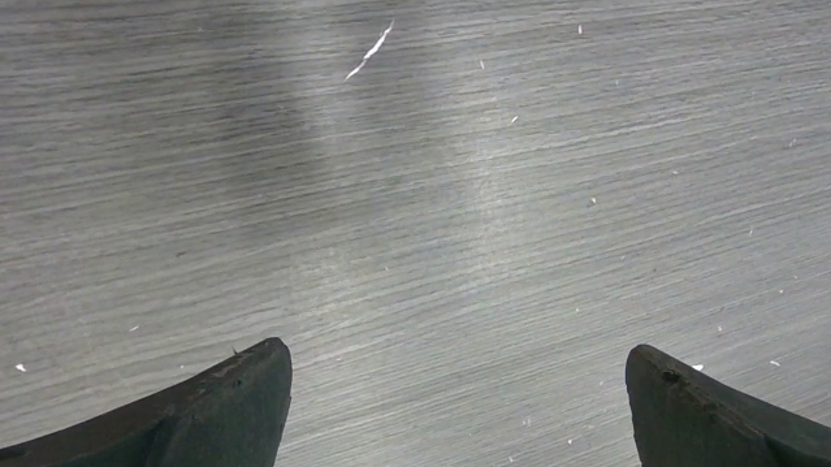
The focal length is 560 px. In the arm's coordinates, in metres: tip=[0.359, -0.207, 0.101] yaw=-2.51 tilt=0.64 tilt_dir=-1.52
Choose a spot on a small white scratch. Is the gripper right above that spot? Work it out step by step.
Small white scratch: at (386, 30)
Going straight down, the gripper lands at: (377, 259)
Gap right in the picture ≈ 0.006 m
Gap up in the picture ≈ 0.082 m
Picture right, in the arm's axes = (cos(yaw), sin(yaw)) = (cos(-2.51), sin(-2.51)) = (-0.807, -0.590)
Picture up, in the arm's axes = (-sin(yaw), cos(yaw)) = (0.590, -0.807)
Move = gap right × picture right + gap up × picture up = 0.006 × (-0.807, -0.590) + 0.082 × (0.590, -0.807) = (0.044, -0.070) m
Target = tip + move = (0.359, -0.207) + (0.044, -0.070) = (0.403, -0.277) m
Length of the move = √(0.044² + (-0.070)²) = 0.083 m
Lined up (within 0.02 m)? 0.083 ≥ 0.02, so no
